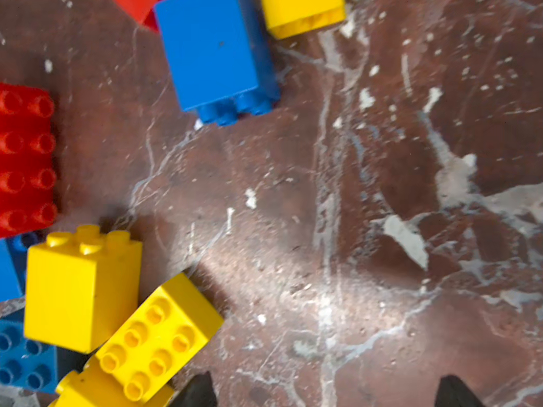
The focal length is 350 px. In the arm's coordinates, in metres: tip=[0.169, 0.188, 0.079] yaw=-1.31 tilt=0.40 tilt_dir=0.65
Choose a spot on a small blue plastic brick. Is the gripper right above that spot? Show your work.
Small blue plastic brick: pixel (209, 21)
Going straight down, the gripper lands at: (342, 287)
Offset right in the image ≈ -0.045 m
Offset up in the image ≈ 0.104 m
Image right, in the arm's axes = (cos(yaw), sin(yaw)) = (cos(-1.31), sin(-1.31)) = (0.258, -0.966)
Image up, in the arm's axes = (-sin(yaw), cos(yaw)) = (0.966, 0.258)
Move = offset right × image right + offset up × image up = -0.045 × (0.258, -0.966) + 0.104 × (0.966, 0.258) = (0.089, 0.070) m
New position = tip + move = (0.169, 0.188) + (0.089, 0.070) = (0.258, 0.258) m
Distance to move = √(0.089² + 0.070²) = 0.113 m
Lined up (within 0.02 m)? 0.113 ≥ 0.02, so no
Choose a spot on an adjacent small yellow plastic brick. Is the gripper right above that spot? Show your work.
Adjacent small yellow plastic brick: pixel (174, 323)
Going straight down, the gripper lands at: (342, 287)
Offset right in the image ≈ -0.072 m
Offset up in the image ≈ -0.012 m
Image right, in the arm's axes = (cos(yaw), sin(yaw)) = (cos(-1.31), sin(-1.31)) = (0.258, -0.966)
Image up, in the arm's axes = (-sin(yaw), cos(yaw)) = (0.966, 0.258)
Move = offset right × image right + offset up × image up = -0.072 × (0.258, -0.966) + (-0.012) × (0.966, 0.258) = (-0.030, 0.066) m
New position = tip + move = (0.169, 0.188) + (-0.030, 0.066) = (0.139, 0.254) m
Distance to move = √((-0.030)² + 0.066²) = 0.072 m
Lined up (within 0.02 m)? 0.072 ≥ 0.02, so no
